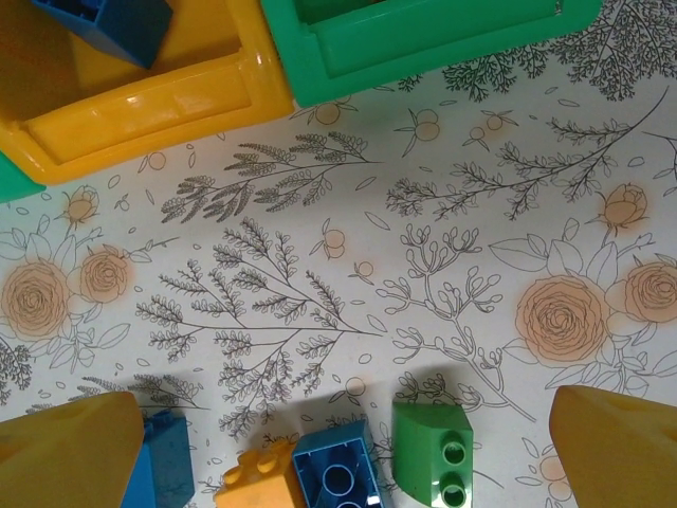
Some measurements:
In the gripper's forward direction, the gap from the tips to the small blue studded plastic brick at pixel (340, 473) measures 5 cm.
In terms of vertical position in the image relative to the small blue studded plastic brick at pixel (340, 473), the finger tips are further up.
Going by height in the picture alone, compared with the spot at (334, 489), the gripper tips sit higher.
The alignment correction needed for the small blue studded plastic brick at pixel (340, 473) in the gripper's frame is 0 cm to the left and 9 cm down.
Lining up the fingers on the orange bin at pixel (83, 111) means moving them 10 cm to the left and 5 cm up.
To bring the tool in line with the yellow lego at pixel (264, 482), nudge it left.
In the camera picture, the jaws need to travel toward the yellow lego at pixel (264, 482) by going down.
